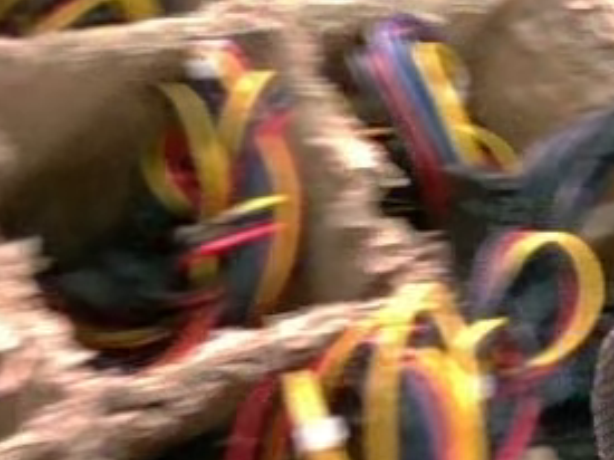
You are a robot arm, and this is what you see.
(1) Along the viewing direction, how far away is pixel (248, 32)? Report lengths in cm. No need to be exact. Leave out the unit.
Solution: 26
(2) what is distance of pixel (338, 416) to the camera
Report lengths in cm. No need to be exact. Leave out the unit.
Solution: 22
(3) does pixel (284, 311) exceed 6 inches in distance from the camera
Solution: Yes
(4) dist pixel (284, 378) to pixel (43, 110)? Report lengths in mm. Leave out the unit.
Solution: 91
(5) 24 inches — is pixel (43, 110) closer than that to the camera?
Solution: Yes
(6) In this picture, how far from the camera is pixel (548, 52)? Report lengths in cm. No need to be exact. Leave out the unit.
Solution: 30
